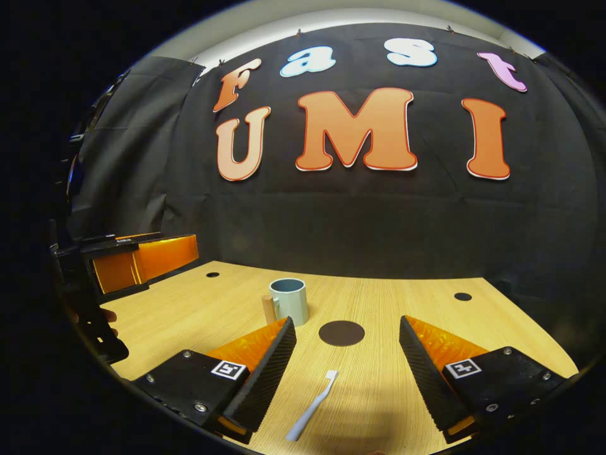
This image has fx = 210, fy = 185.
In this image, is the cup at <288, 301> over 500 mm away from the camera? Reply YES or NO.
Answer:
NO
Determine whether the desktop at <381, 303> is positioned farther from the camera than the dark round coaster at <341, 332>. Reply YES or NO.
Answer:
YES
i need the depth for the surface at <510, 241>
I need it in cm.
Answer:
34.8 cm
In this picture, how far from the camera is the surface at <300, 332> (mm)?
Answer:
334 mm
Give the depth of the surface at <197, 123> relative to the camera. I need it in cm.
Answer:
74.6 cm
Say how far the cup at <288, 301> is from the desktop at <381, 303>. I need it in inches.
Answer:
8.6 in
